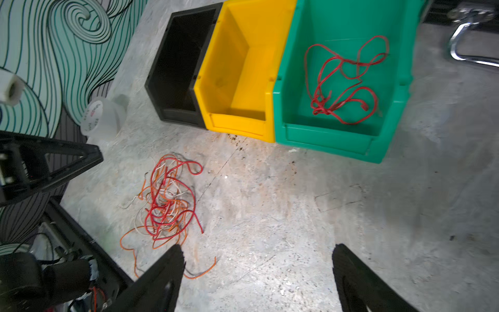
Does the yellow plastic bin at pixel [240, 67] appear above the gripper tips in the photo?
yes

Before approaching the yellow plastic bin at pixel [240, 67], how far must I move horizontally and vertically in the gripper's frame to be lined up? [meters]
0.026 m left and 0.075 m up

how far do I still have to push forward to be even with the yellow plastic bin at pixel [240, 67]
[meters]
around 0.287 m

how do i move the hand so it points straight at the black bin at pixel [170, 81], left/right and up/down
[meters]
0.161 m left and 0.052 m up

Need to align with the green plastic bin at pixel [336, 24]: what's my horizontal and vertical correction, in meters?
0.111 m right and 0.127 m up

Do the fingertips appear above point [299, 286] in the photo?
yes

